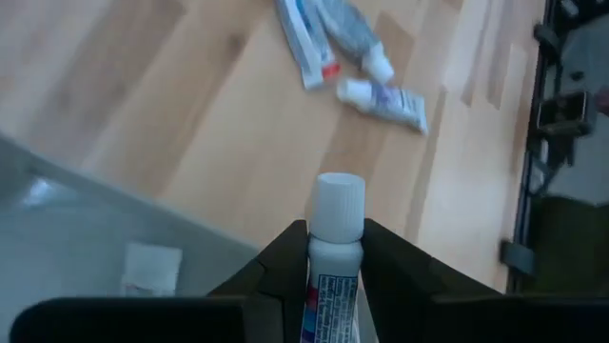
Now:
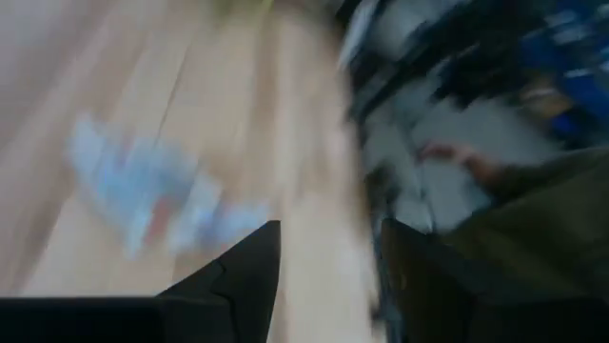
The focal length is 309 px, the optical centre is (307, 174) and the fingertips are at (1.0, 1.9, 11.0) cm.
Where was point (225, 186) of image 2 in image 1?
[394, 71]
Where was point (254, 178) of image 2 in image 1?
[422, 71]
